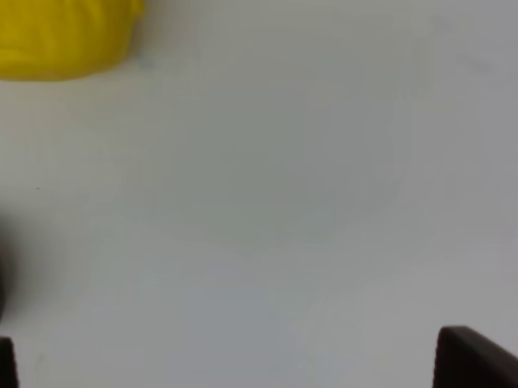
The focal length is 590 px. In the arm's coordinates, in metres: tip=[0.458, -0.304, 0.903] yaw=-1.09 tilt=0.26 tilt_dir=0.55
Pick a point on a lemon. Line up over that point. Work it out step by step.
Lemon: at (38, 25)
Where the gripper would land: (217, 225)
Error right in the image ~ -0.075 m
Error up in the image ~ 0.090 m
Image right, in the arm's axes = (cos(yaw), sin(yaw)) = (cos(-1.09), sin(-1.09)) = (0.462, -0.887)
Image up, in the arm's axes = (-sin(yaw), cos(yaw)) = (0.887, 0.462)
Move = error right * image right + error up * image up = -0.075 * (0.462, -0.887) + 0.090 * (0.887, 0.462) = (0.045, 0.108) m
Target = tip + move = (0.458, -0.304) + (0.045, 0.108) = (0.503, -0.196) m
Length of the move = sqrt(0.045**2 + 0.108**2) = 0.117 m
Lined up before moving (within 0.02 m)? 0.117 >= 0.02, so no
